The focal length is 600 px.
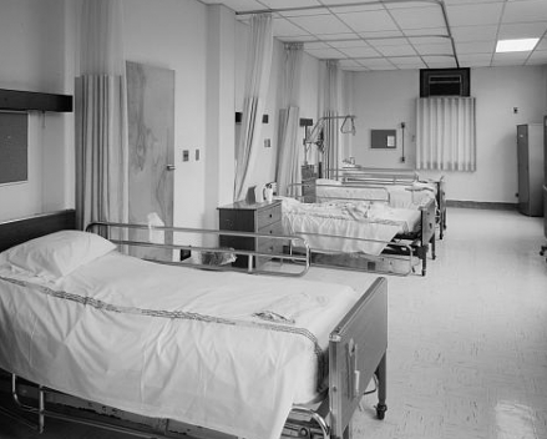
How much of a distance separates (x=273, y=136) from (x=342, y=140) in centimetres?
385

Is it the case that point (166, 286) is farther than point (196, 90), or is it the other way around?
point (196, 90)

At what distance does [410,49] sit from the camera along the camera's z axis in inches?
353

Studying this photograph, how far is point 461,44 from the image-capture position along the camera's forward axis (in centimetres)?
844

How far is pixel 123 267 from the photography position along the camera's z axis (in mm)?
3662

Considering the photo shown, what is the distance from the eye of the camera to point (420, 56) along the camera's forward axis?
986 centimetres

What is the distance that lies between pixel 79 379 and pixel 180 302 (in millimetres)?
588

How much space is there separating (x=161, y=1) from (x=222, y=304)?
346cm

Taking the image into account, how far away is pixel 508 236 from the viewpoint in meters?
8.74

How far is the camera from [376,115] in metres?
12.4

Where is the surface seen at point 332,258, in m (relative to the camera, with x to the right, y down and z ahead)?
(0.68, 0.45, 6.96)

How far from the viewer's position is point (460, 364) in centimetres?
382

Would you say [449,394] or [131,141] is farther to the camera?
[131,141]

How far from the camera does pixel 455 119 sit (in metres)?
11.8

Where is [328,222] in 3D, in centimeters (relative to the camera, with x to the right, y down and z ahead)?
(59, 3, 644)

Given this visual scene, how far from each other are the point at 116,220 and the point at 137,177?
3.17ft

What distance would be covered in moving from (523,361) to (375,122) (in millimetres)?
9012

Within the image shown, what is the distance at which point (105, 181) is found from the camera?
13.4 ft

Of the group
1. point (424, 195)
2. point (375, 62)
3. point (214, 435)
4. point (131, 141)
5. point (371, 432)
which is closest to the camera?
point (214, 435)

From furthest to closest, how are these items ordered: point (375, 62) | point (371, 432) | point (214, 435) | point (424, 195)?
point (375, 62), point (424, 195), point (371, 432), point (214, 435)

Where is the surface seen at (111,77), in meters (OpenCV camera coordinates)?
(-1.07, -0.94, 3.98)

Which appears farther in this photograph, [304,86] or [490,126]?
[490,126]

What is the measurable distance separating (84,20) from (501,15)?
4610mm
